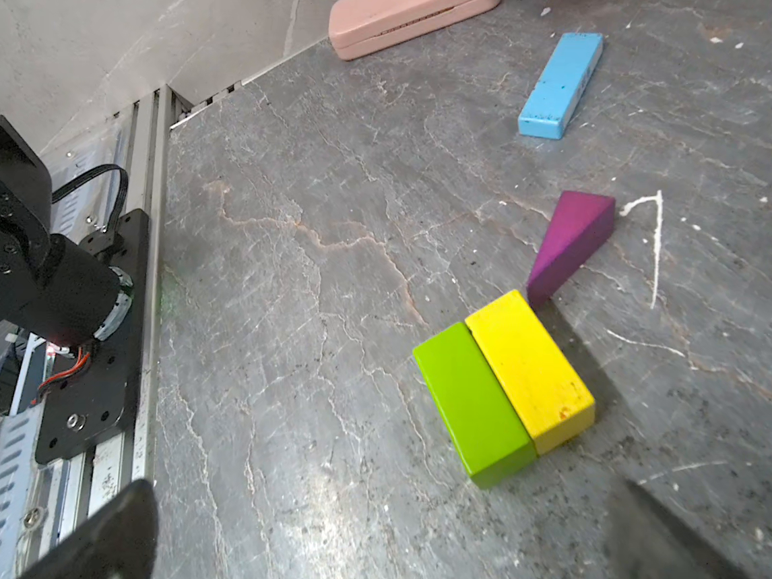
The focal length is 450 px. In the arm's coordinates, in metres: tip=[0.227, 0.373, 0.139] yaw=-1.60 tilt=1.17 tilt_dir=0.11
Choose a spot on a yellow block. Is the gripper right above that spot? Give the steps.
Yellow block: pixel (537, 377)
Spot straight below the gripper: (487, 568)
Error right in the picture ~ 0.034 m
Error up in the picture ~ 0.060 m
Picture right, in the arm's axes = (cos(yaw), sin(yaw)) = (cos(-1.60), sin(-1.60)) = (-0.029, -1.000)
Picture up, in the arm's axes = (-sin(yaw), cos(yaw)) = (1.000, -0.029)
Move = error right * picture right + error up * picture up = 0.034 * (-0.029, -1.000) + 0.060 * (1.000, -0.029) = (0.059, -0.036) m
Goal = tip + move = (0.227, 0.373) + (0.059, -0.036) = (0.286, 0.337) m
Distance to move = sqrt(0.059**2 + (-0.036)**2) = 0.069 m
Lined up (within 0.02 m)? 0.069 >= 0.02, so no
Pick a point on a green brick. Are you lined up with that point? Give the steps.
Green brick: pixel (488, 433)
Spot straight below the gripper: (487, 568)
Error right in the picture ~ 0.011 m
Error up in the picture ~ 0.041 m
Picture right, in the arm's axes = (cos(yaw), sin(yaw)) = (cos(-1.60), sin(-1.60)) = (-0.029, -1.000)
Picture up, in the arm's axes = (-sin(yaw), cos(yaw)) = (1.000, -0.029)
Move = error right * picture right + error up * picture up = 0.011 * (-0.029, -1.000) + 0.041 * (1.000, -0.029) = (0.041, -0.012) m
Goal = tip + move = (0.227, 0.373) + (0.041, -0.012) = (0.268, 0.361) m
Distance to move = sqrt(0.041**2 + (-0.012)**2) = 0.043 m
Lined up (within 0.02 m)? 0.043 >= 0.02, so no
